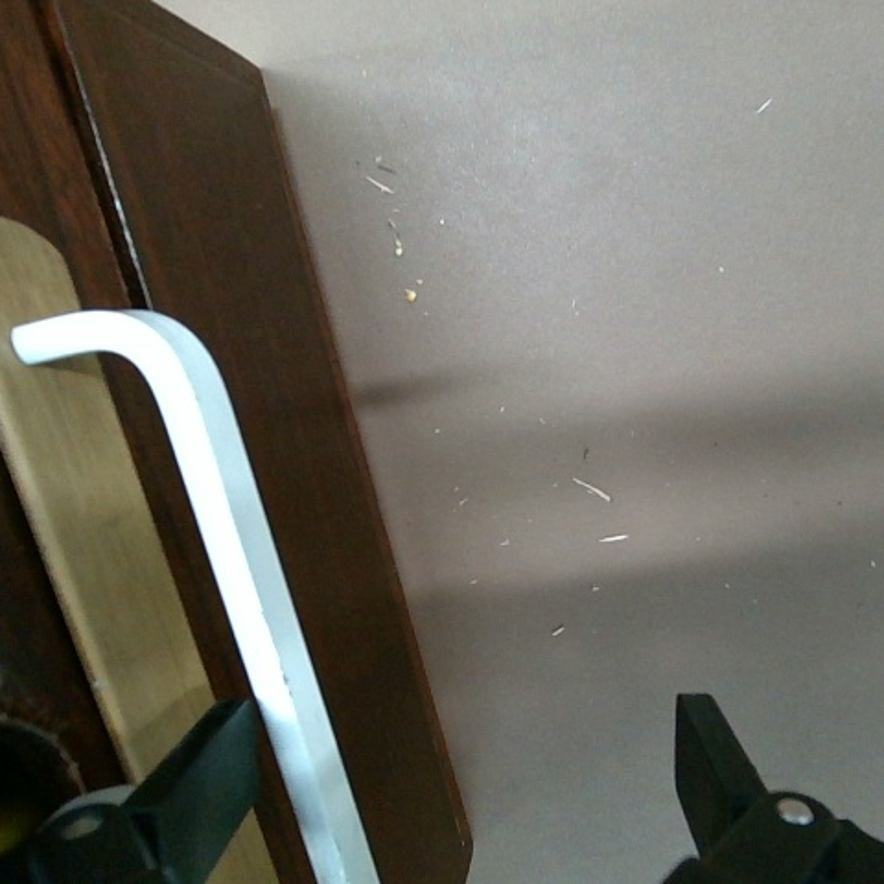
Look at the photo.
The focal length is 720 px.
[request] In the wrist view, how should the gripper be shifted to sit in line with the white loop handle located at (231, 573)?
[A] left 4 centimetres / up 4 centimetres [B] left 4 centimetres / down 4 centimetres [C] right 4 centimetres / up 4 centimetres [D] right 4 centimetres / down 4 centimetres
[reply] A
